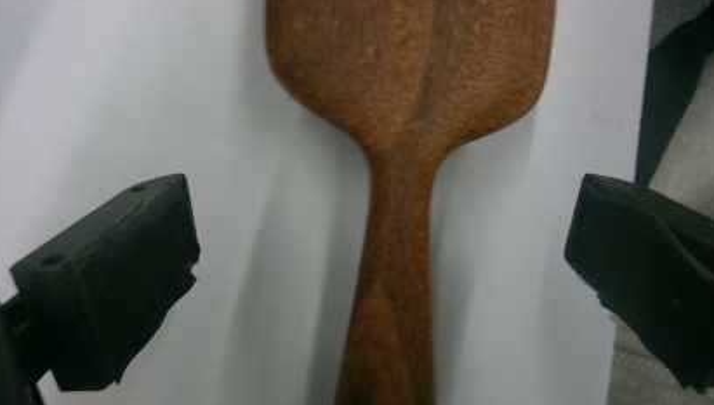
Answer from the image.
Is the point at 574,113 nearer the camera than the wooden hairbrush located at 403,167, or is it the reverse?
The wooden hairbrush located at 403,167

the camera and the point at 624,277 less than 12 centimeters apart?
Yep

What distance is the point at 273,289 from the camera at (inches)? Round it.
5 inches

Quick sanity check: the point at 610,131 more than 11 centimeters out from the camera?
Yep

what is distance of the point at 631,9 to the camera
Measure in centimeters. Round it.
15 centimeters

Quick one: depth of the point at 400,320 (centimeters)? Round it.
10 centimeters

